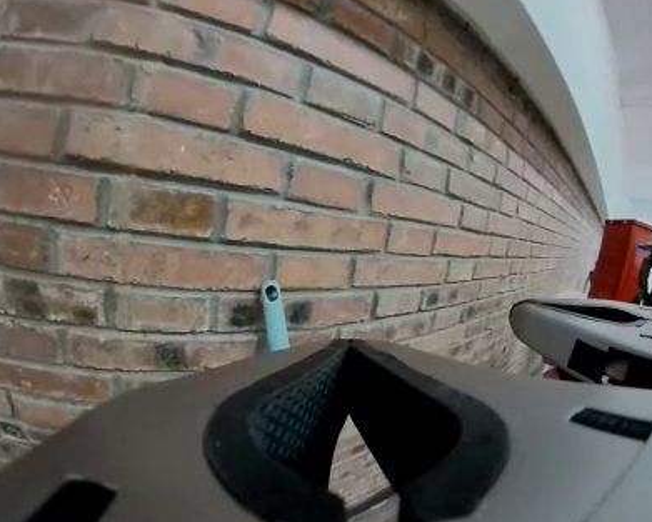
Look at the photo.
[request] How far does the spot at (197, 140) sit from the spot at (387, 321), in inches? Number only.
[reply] 15.7
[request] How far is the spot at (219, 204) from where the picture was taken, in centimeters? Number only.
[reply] 25.7
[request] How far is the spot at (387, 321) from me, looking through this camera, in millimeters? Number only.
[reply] 444
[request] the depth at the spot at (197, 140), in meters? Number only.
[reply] 0.224
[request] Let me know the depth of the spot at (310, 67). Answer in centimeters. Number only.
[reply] 24.6
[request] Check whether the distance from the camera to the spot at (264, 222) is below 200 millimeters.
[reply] no
